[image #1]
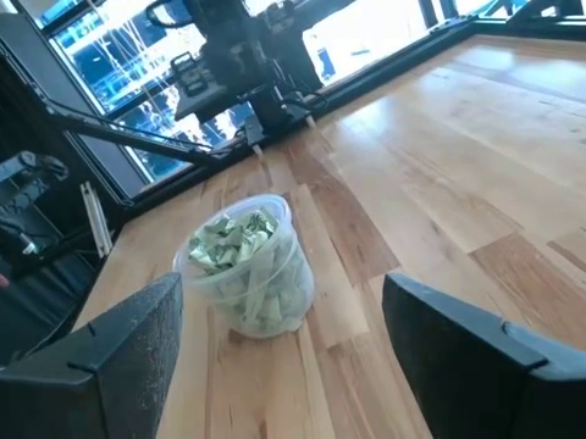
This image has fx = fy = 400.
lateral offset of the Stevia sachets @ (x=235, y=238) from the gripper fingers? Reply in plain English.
Lining my fingers up with the Stevia sachets @ (x=235, y=238) takes a sideways move of 2.3 centimetres left.
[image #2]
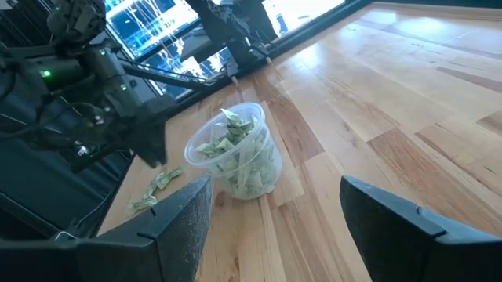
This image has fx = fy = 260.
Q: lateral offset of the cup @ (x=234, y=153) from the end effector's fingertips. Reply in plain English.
The arm's lateral step to align the jaws with the cup @ (x=234, y=153) is 3.1 centimetres left.
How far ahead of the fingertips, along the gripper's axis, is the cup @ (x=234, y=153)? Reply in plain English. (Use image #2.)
Ignoring sideways offset, the cup @ (x=234, y=153) is ahead of the fingertips along the approach axis by 14.4 centimetres.
